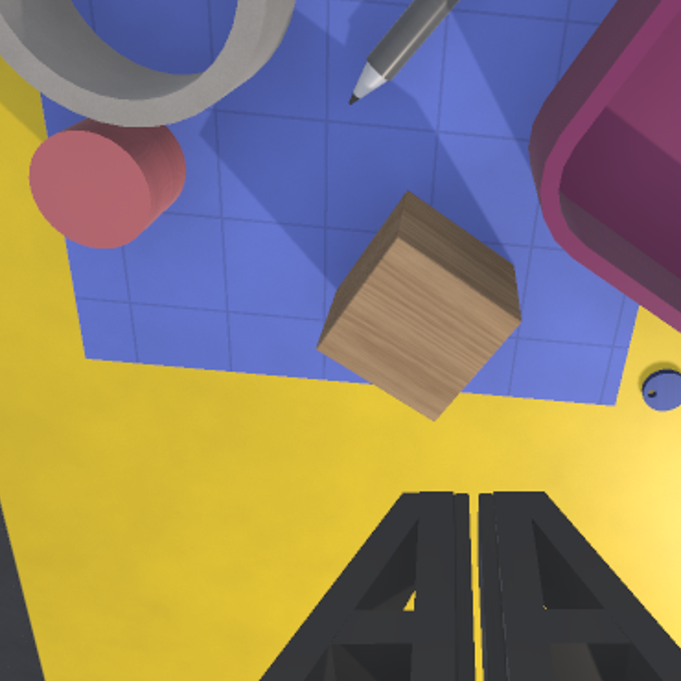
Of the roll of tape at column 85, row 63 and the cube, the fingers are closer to the cube.
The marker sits 9.1 inches from the gripper's fingertips.
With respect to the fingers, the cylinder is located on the left.
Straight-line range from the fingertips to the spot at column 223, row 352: 11.2 inches.
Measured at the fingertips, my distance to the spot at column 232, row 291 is 10.7 inches.
